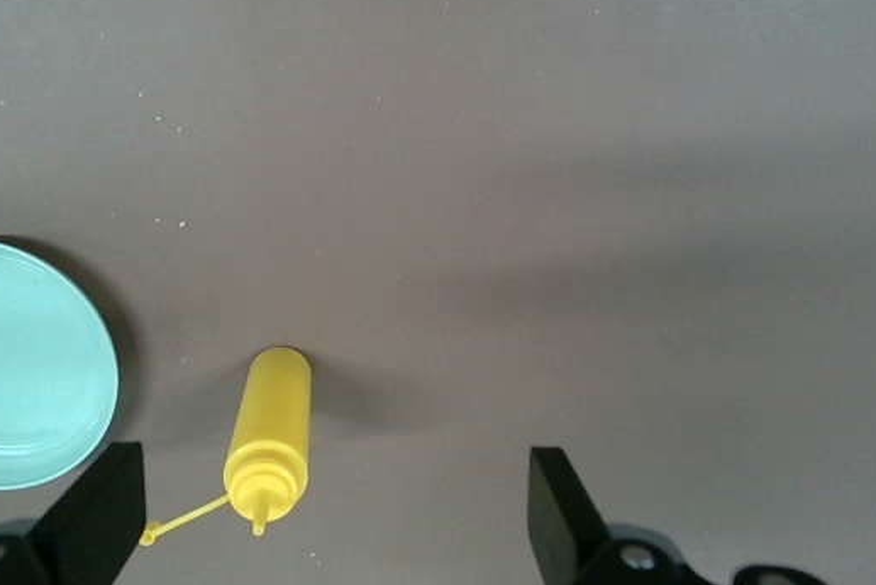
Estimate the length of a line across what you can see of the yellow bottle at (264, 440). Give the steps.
Physical size ~ 4.3 cm
Endpoints: (232, 440), (306, 442)
Apparent size = sqrt((306 - 232)**2 + (442 - 440)**2) = 74 px
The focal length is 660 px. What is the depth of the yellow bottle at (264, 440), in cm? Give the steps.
Distance from the camera = focal length * physical size / apparent size = 660 * 4.3 / 74 = 38.4 cm
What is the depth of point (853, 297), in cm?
49.3
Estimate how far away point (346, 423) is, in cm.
51.3
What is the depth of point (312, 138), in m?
0.462
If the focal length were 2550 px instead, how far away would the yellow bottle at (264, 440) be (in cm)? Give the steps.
Distance from the camera = focal length * physical size / apparent size = 2550 * 4.3 / 74 = 148.2 cm
